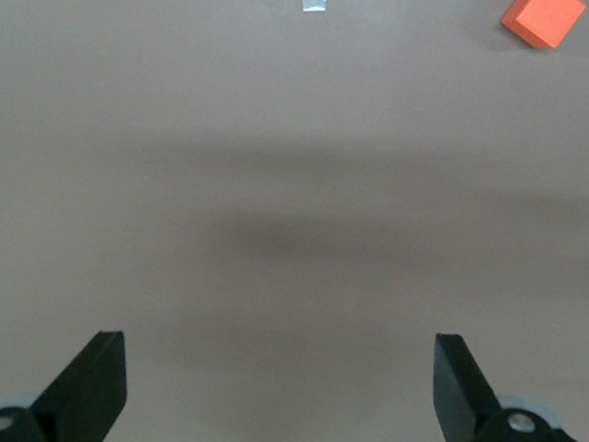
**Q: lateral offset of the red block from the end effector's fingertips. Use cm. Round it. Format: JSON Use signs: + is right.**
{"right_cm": 23}

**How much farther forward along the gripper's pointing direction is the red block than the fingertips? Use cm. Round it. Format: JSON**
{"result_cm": 35}

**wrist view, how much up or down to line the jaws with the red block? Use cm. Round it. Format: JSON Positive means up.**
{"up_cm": 16}

